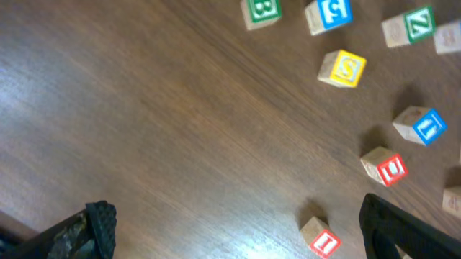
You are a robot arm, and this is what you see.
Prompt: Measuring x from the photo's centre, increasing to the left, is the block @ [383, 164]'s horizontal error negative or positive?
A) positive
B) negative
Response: B

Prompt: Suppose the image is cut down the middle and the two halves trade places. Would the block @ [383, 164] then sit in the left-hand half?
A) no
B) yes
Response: B

